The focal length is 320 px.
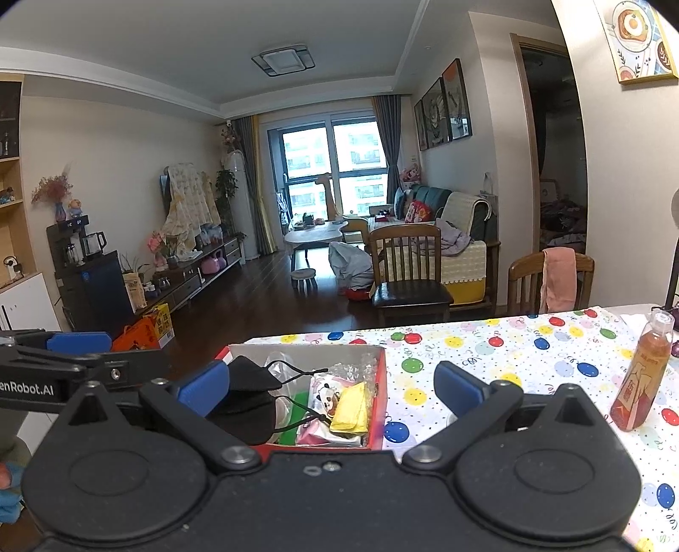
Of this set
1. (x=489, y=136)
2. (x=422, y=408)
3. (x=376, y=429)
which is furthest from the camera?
(x=489, y=136)

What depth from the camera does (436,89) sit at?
103.24 inches

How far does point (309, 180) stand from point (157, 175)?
255.4 cm

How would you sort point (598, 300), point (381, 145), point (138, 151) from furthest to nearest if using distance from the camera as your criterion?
point (381, 145)
point (138, 151)
point (598, 300)

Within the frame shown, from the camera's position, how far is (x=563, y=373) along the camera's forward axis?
0.456 metres

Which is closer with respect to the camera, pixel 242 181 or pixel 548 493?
pixel 548 493

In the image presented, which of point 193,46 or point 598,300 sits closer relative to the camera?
point 598,300

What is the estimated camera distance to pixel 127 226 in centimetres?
244.5

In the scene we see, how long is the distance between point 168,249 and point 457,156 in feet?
9.801

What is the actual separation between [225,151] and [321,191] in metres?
1.658

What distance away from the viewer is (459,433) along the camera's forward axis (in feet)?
0.225

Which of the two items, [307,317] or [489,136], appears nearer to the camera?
[489,136]

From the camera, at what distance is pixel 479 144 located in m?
2.009

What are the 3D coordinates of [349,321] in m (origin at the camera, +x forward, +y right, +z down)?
(2.419, 0.124, 0.240)

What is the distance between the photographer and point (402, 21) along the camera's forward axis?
199.5 cm

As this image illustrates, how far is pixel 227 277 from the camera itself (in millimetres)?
4050

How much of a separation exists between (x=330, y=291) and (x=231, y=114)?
3.085 meters

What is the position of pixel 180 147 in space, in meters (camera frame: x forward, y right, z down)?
(3.295, -1.881, -1.748)

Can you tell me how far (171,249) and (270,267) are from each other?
4.883 ft

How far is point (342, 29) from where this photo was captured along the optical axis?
2152 millimetres

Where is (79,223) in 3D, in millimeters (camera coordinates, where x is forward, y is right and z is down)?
(1752, -1871, -492)

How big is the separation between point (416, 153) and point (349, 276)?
2714 millimetres

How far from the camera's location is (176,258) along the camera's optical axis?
10.107 feet
